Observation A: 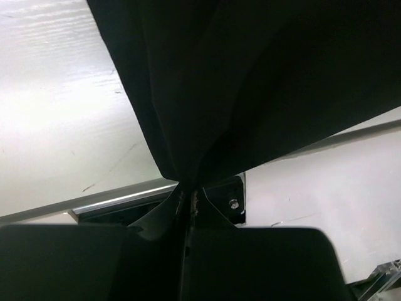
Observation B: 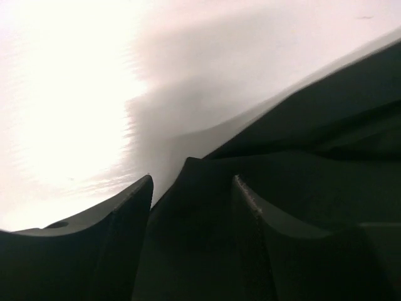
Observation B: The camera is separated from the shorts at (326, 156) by 17.5cm.
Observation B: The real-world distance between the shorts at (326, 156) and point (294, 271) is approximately 13.9cm.
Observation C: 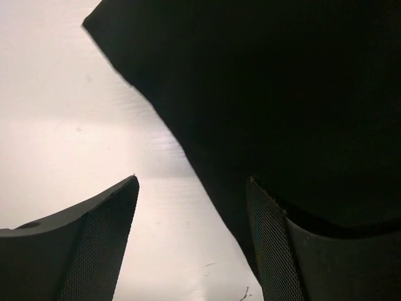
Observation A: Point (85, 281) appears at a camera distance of 3.0cm.
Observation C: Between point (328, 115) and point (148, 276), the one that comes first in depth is point (328, 115).
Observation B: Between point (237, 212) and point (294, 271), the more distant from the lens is point (237, 212).
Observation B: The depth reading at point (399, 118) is 16.9cm.
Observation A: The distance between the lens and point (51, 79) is 18.3cm.
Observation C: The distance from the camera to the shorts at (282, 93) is 15.8cm.
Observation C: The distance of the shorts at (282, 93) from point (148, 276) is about 24.7cm.
